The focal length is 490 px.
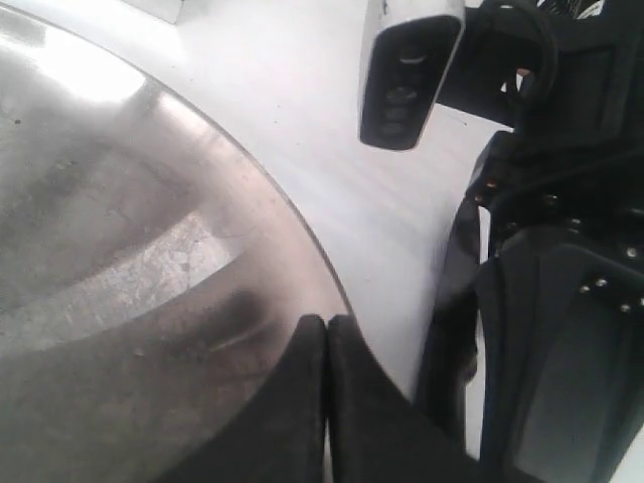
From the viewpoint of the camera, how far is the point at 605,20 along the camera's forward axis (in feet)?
0.474

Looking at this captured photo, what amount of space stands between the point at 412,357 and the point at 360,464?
0.124 meters

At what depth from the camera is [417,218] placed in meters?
0.247

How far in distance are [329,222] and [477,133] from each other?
205 mm

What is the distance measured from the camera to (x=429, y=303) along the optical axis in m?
0.207

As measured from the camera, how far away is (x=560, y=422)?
0.412 feet

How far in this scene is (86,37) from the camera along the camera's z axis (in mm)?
209

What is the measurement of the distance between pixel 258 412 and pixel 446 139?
11.17 inches

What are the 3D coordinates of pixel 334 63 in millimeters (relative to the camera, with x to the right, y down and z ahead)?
(9, -100, 320)

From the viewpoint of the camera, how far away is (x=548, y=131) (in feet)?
0.491

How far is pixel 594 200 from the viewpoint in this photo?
0.143 meters

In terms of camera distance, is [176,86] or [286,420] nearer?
[286,420]

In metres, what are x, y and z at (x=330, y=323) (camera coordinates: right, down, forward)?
(0.002, 0.023, 0.110)

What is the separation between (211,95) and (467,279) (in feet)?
0.472

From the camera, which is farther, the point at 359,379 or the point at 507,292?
the point at 507,292

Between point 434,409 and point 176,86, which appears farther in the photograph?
point 176,86

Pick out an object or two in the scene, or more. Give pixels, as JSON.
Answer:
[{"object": "plate", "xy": [122, 231]}]

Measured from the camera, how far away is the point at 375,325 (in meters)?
0.183
